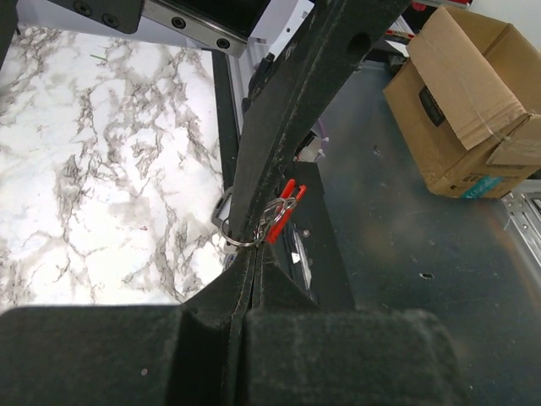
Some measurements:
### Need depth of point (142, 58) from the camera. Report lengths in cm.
60.7cm.

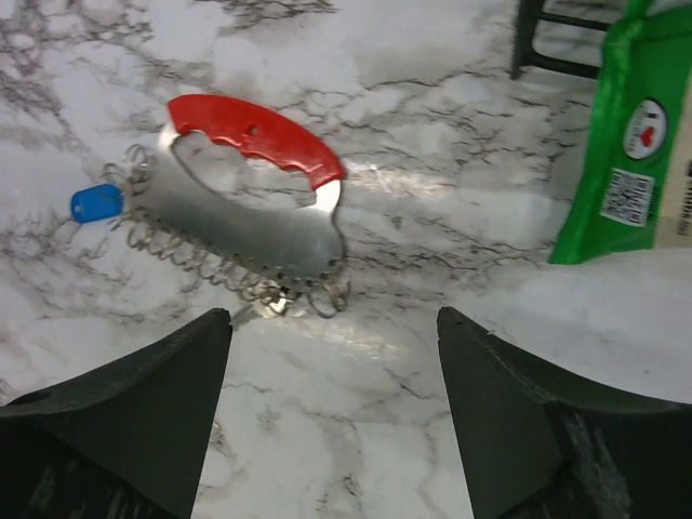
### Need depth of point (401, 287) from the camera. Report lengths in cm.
22.4cm.

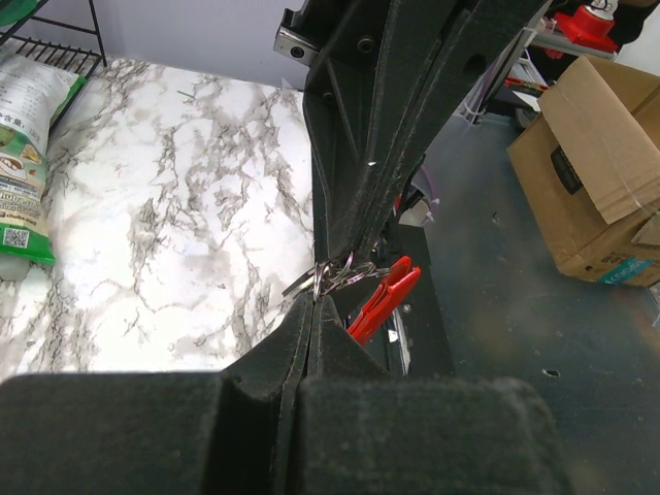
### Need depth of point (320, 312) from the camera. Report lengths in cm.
12.1cm.

